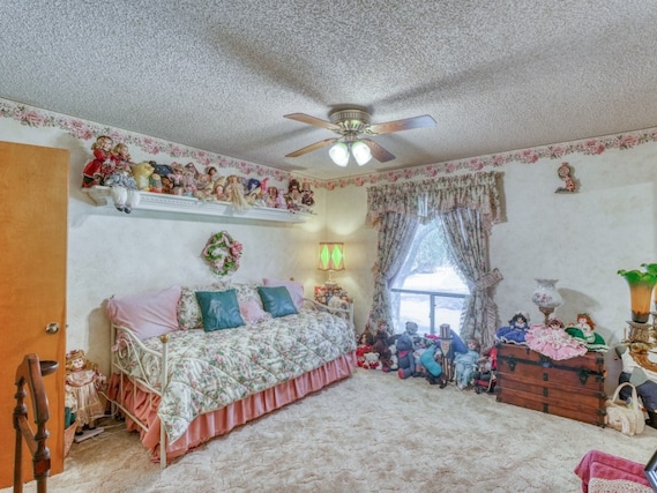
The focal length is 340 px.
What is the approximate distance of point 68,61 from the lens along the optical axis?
81.5 inches

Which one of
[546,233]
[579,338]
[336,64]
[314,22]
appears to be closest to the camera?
[314,22]

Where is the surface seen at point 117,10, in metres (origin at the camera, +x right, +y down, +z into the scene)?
(-0.98, -1.09, 1.63)

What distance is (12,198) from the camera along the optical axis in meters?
2.18

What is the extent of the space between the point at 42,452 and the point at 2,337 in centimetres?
160

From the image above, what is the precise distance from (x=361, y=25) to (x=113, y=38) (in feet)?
4.26

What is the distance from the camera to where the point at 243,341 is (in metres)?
2.99

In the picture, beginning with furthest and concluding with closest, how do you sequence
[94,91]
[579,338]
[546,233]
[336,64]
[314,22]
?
[546,233], [579,338], [94,91], [336,64], [314,22]

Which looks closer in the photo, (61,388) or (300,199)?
(61,388)

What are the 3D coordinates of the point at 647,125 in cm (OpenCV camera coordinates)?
(280, -106, 292)

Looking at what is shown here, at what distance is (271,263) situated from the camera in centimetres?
455

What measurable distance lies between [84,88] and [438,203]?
3.51m

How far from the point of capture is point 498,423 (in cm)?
282

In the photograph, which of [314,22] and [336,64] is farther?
[336,64]

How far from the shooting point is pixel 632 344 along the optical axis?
104 cm

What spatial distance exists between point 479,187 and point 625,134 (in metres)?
1.34

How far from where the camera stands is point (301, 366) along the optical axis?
329cm

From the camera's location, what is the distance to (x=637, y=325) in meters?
1.07

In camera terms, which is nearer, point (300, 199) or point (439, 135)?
point (439, 135)

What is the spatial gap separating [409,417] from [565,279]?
2.12 meters

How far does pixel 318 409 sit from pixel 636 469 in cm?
238

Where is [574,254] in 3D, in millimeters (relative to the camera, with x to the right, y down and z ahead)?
(2488, 82, 3379)

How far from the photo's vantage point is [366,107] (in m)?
2.61
